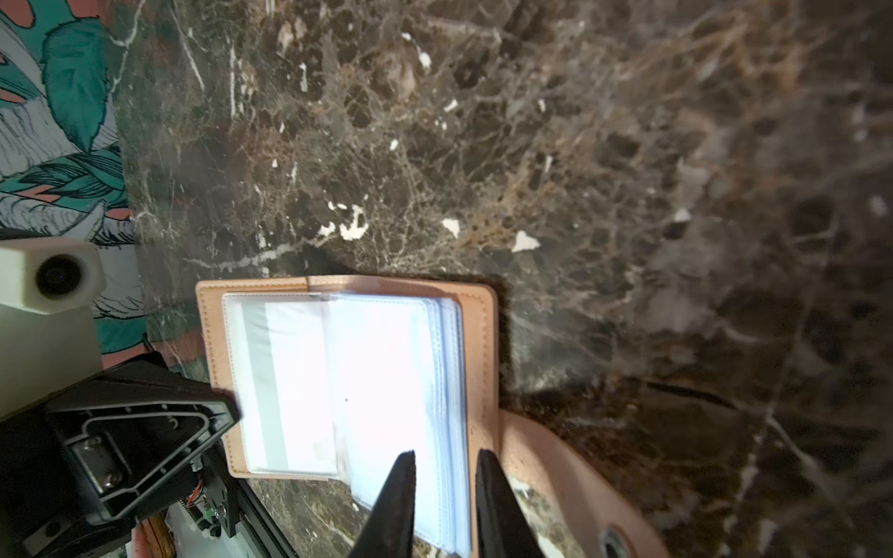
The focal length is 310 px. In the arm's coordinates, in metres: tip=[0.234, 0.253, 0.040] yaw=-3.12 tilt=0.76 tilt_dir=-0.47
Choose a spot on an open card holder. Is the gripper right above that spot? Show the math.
Open card holder: pixel (483, 338)
Where the gripper would land: (477, 436)
Gap right in the image ≈ 0.002 m
Gap up in the image ≈ 0.034 m
Image right, in the arm's axes = (cos(yaw), sin(yaw)) = (cos(-3.12), sin(-3.12)) = (-1.000, -0.022)
Image up, in the arm's axes = (-sin(yaw), cos(yaw)) = (0.022, -1.000)
Move = gap right * image right + gap up * image up = 0.002 * (-1.000, -0.022) + 0.034 * (0.022, -1.000) = (-0.001, -0.034) m
Target = tip + move = (0.234, 0.253) + (-0.001, -0.034) = (0.233, 0.219) m
Distance to move = sqrt((-0.001)^2 + (-0.034)^2) = 0.034 m
Lined up (within 0.02 m)? 0.034 >= 0.02, so no
